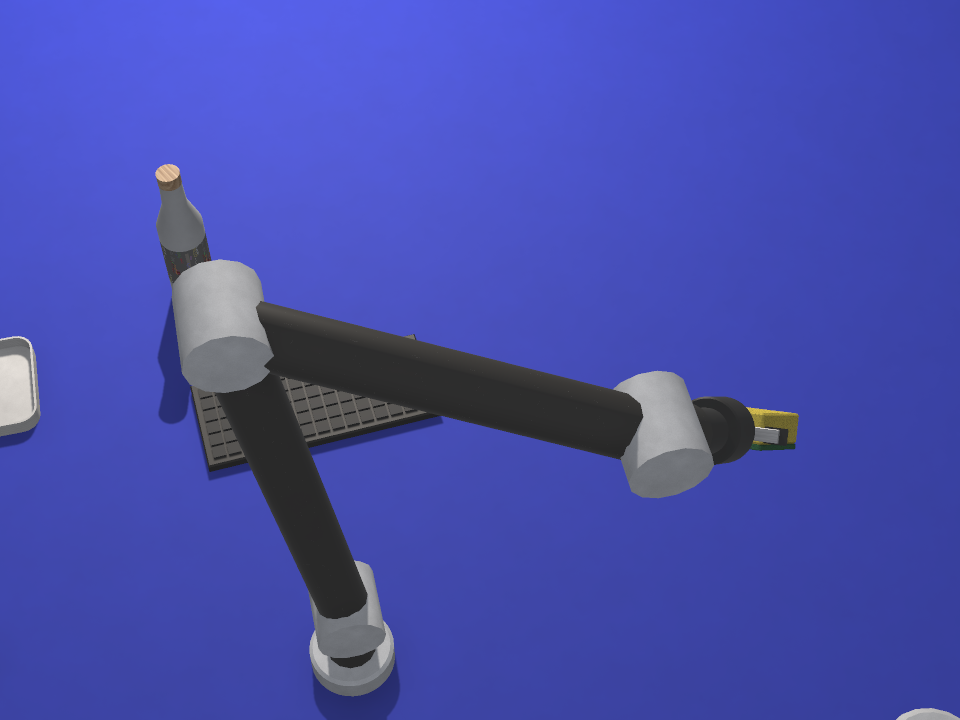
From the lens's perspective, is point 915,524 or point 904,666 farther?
point 915,524

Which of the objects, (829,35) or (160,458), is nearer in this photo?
(160,458)

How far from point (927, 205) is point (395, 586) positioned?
959mm

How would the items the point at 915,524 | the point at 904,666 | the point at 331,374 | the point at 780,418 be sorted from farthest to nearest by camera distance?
the point at 915,524 → the point at 904,666 → the point at 780,418 → the point at 331,374

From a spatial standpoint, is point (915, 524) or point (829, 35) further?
point (829, 35)

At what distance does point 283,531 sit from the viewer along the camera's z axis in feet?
4.815

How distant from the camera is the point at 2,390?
6.482 ft

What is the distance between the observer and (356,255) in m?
2.117

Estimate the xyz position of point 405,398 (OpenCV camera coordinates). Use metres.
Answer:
(-0.060, 0.031, 1.230)

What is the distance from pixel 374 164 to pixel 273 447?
0.961 metres

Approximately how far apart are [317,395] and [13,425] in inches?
15.13

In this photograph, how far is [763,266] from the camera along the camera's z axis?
2106 mm

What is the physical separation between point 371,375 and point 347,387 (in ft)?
0.078

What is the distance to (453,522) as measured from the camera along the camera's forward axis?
1.863m

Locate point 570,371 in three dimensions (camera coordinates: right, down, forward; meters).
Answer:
(0.119, 0.015, 1.999)

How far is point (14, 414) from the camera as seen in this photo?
6.408 feet

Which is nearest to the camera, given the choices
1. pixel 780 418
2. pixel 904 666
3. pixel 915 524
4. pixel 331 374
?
pixel 331 374

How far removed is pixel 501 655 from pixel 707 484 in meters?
0.347

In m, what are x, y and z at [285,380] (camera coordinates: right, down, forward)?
(-0.252, 0.027, 1.969)

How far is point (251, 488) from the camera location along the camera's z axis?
189.1cm

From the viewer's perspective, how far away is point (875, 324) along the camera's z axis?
2.046m

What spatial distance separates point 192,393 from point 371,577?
0.437 meters

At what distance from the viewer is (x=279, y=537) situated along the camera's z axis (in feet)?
6.069
